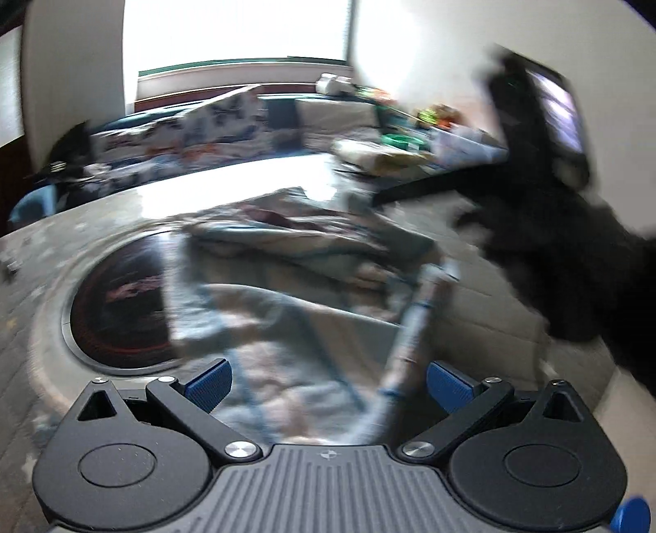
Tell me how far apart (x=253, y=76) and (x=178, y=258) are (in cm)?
264.7

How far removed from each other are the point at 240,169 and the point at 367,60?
2667 millimetres

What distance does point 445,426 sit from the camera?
70 millimetres

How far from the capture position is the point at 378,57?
217.1 centimetres

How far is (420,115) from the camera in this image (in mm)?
1948

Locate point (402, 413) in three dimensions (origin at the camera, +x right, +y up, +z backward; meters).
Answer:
(0.050, -0.086, -0.193)

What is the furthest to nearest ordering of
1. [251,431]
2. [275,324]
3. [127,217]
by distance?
[127,217], [275,324], [251,431]

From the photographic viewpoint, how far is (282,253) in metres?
0.303

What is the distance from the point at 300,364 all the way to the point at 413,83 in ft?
8.404

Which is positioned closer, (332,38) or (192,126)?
(192,126)

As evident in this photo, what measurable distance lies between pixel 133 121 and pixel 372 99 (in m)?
1.794

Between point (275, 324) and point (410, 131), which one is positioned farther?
point (410, 131)

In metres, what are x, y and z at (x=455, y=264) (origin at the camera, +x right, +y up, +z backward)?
(0.154, 0.030, -0.350)

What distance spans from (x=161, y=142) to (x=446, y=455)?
1.980 m

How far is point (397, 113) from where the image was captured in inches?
83.03

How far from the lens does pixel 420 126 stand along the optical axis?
1928 millimetres

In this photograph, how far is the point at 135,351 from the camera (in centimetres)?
22.1

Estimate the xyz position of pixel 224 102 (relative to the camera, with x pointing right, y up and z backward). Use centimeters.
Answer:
(-66.4, 116.8, -157.3)

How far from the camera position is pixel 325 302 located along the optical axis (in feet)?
0.919

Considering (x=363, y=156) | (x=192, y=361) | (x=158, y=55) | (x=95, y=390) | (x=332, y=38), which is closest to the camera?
(x=95, y=390)

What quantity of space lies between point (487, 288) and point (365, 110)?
215.3cm

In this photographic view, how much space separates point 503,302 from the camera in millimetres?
300

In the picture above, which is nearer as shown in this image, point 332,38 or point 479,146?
point 479,146
